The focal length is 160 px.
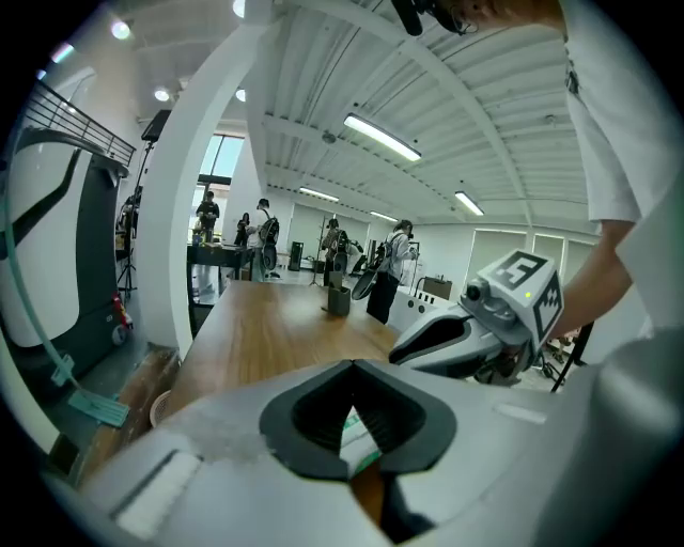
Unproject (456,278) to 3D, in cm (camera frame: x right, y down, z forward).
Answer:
(307.2, 3.4, 396.2)

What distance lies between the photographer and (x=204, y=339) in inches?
11.67

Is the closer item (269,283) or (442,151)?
(269,283)

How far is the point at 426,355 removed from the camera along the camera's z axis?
13.0 centimetres

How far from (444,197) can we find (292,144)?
3.534m

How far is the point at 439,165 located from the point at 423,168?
12.61 inches

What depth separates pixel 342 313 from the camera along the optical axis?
642mm

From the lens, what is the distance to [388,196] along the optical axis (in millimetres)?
4071

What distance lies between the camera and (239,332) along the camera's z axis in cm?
37.0

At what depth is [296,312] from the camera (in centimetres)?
58.2

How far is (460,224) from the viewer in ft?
12.819

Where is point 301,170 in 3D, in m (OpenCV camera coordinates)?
(-1.091, -2.663, 3.524)

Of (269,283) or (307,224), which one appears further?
(307,224)

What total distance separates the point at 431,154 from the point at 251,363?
3.200 meters

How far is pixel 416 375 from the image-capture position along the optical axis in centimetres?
7.5

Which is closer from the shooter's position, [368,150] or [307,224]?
[368,150]

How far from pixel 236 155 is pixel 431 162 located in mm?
6156

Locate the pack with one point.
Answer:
(358, 433)
